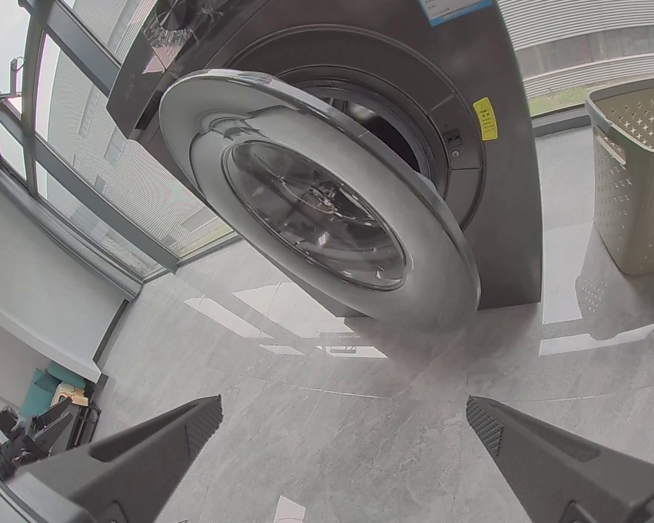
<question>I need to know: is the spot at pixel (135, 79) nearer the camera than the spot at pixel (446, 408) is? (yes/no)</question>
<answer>yes</answer>
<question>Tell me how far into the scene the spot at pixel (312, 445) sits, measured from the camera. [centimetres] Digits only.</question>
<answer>63.3</answer>
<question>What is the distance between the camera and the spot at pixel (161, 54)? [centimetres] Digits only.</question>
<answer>27.7</answer>
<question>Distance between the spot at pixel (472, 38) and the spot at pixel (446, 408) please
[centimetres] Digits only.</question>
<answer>65.0</answer>
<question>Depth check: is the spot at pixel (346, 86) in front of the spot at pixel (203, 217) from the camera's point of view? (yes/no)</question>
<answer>yes</answer>
